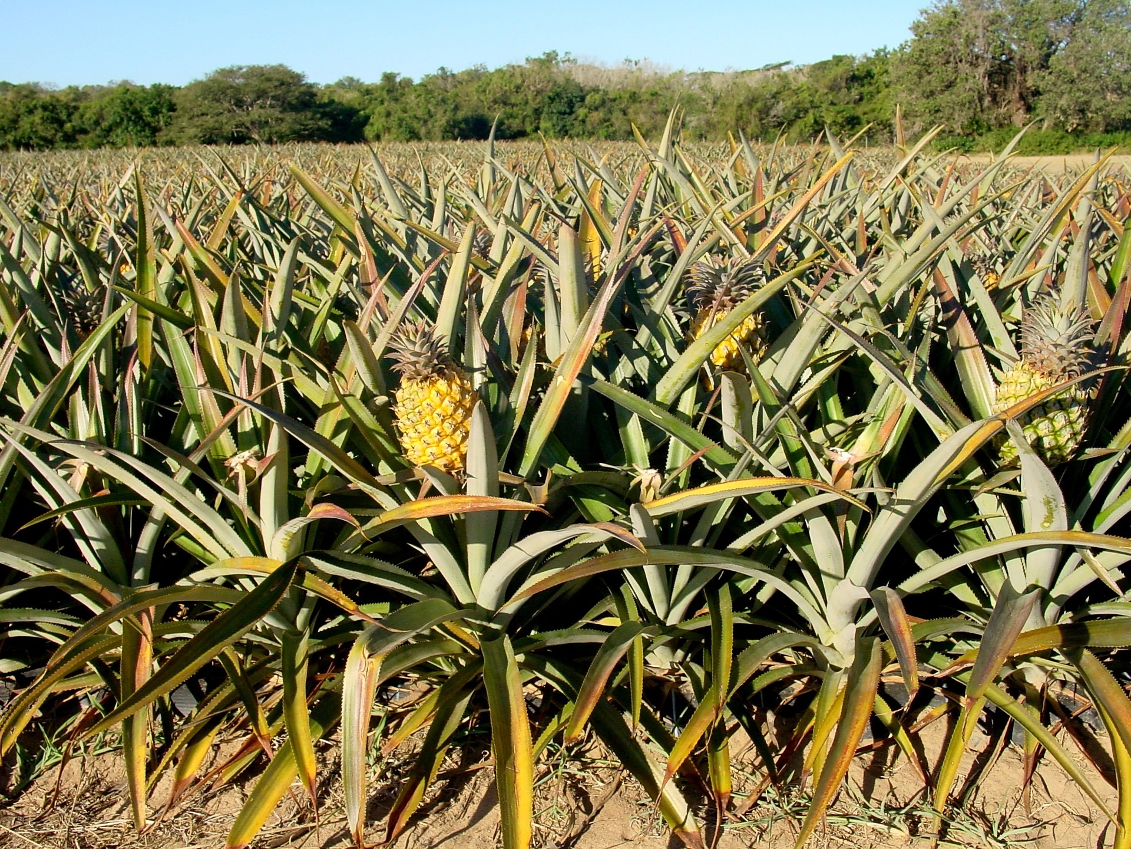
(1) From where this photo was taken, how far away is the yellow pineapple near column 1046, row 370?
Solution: 4.9 ft.
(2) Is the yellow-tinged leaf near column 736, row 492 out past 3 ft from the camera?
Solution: Yes.
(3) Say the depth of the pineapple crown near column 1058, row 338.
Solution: 4.8 ft.
